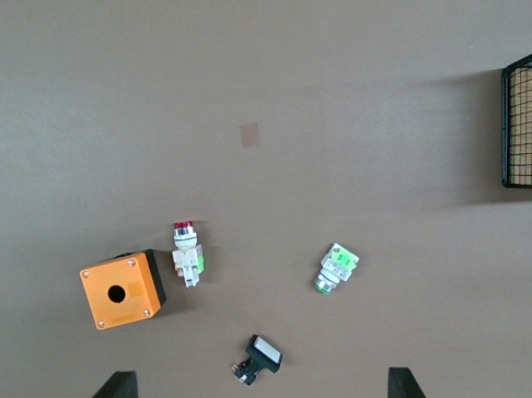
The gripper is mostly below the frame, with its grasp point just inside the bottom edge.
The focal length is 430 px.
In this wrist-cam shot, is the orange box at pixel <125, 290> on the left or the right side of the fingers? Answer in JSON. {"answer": "left"}
